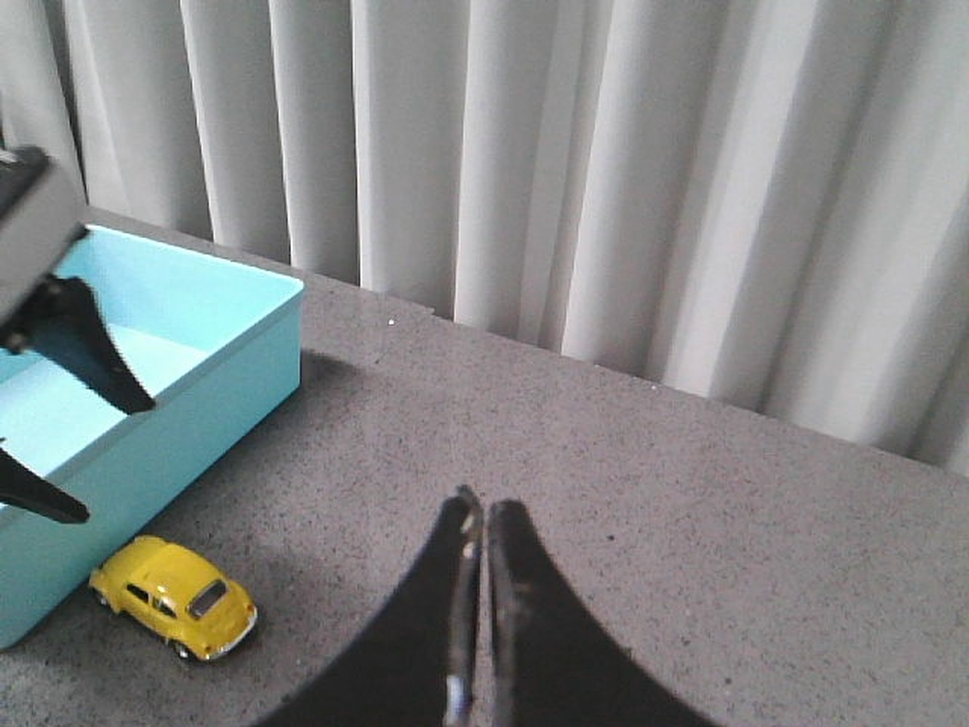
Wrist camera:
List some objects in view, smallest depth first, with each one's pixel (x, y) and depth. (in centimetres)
1. yellow toy car: [203, 614], 43.4 cm
2. white curtain: [760, 205], 58.8 cm
3. light blue box: [215, 343], 68.3 cm

